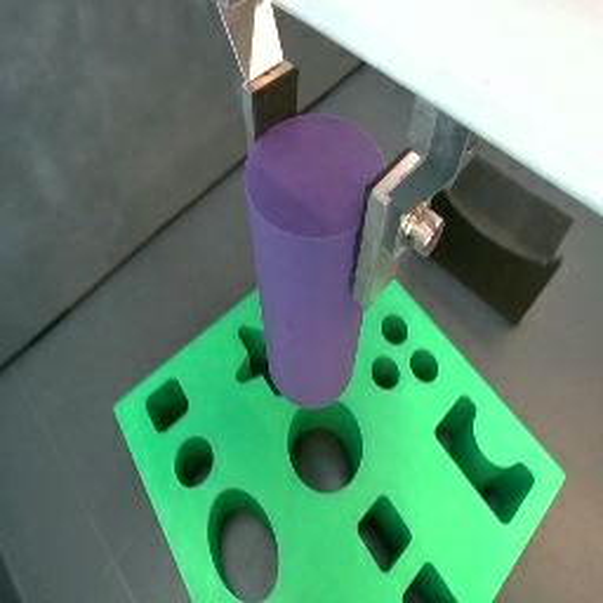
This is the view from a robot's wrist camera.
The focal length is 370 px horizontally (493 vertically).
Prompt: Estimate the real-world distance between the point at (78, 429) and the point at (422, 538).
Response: In the real scene, the point at (78, 429) and the point at (422, 538) are separated by 27.7 cm, point to point.

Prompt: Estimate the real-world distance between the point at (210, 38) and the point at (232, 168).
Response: In the real scene, the point at (210, 38) and the point at (232, 168) are separated by 11.0 cm, point to point.

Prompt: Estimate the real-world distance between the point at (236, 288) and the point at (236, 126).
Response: In the real scene, the point at (236, 288) and the point at (236, 126) are separated by 16.4 cm, point to point.

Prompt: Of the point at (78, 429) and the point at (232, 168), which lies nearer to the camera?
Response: Weighing the point at (78, 429) against the point at (232, 168) for camera distance, the nearer is the point at (78, 429).

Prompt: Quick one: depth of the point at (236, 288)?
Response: The scene depth at the point at (236, 288) is 37.6 cm.

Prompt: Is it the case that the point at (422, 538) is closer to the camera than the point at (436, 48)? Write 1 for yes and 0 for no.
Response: 0

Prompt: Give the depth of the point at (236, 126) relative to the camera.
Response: The camera sees the point at (236, 126) at a depth of 44.3 cm.

